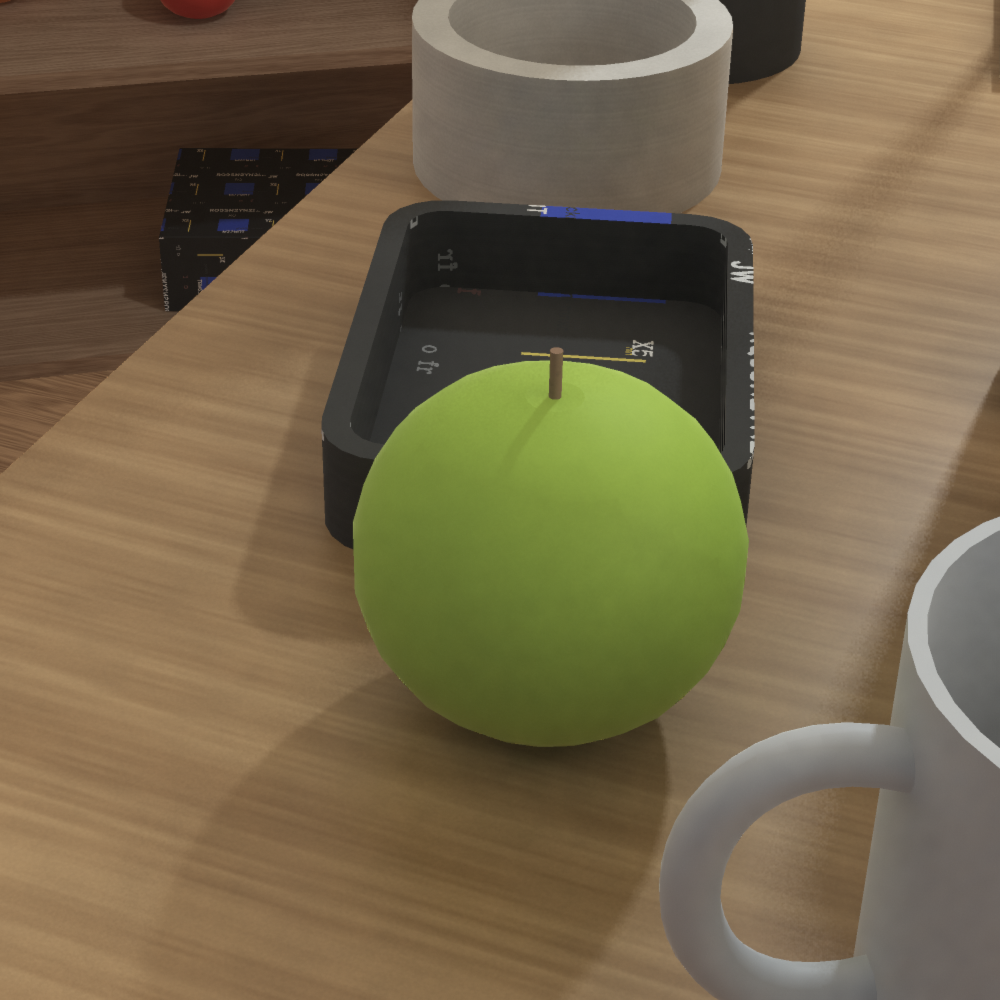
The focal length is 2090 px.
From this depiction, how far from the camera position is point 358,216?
63.0 cm

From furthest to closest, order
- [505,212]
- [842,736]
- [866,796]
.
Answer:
[505,212] > [866,796] > [842,736]

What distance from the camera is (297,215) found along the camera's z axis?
63.0 cm

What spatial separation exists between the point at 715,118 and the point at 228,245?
134.1 cm

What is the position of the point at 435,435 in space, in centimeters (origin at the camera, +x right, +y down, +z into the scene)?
(-1.2, -1.2, 40.2)

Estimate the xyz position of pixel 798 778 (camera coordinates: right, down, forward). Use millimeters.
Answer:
(45, 42, 314)

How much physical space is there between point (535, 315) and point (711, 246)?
0.05 metres

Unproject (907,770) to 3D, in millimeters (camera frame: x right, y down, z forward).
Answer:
(62, 41, 316)

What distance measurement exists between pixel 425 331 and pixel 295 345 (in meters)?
0.04

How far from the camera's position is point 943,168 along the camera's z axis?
2.182 feet

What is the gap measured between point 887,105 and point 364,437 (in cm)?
28.1

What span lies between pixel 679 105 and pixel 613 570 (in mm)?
263

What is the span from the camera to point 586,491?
388mm

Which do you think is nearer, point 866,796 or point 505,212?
point 866,796

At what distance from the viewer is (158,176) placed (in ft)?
7.07

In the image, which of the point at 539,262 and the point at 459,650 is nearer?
the point at 459,650

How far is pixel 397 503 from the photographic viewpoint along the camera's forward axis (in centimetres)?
40.0

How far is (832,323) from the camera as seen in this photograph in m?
0.58

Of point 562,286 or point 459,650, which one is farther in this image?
point 562,286

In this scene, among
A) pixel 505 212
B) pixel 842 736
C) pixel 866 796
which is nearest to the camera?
pixel 842 736

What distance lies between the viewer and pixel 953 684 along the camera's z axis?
357 mm

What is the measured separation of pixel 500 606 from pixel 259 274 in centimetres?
23.8

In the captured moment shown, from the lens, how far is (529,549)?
0.39 m
